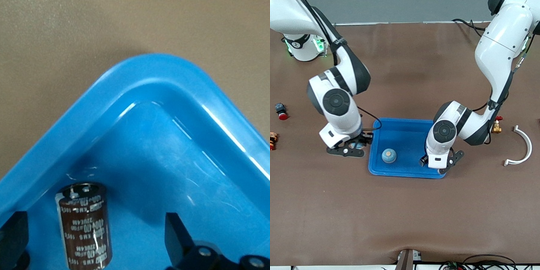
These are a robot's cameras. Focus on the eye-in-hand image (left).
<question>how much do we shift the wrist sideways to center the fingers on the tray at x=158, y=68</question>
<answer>Right: 3.2 centimeters.</answer>
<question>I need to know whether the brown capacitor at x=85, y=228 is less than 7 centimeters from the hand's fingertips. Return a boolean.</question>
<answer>True</answer>
